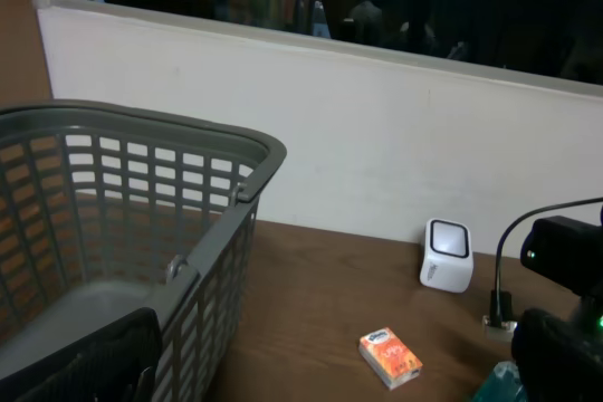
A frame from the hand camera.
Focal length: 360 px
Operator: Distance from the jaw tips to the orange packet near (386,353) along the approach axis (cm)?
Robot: 27.8 centimetres ahead.
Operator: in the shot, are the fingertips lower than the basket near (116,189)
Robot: Yes.
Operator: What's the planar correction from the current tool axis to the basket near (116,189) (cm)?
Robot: In the tool frame, pointing the fingers straight at the basket near (116,189) calls for a shift of 26.8 centimetres left and 11.3 centimetres down.
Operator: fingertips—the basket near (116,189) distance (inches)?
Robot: 17.6 inches, roughly.
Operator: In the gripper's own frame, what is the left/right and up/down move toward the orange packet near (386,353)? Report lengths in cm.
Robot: Move the gripper 7.6 centimetres right and 32.7 centimetres down.
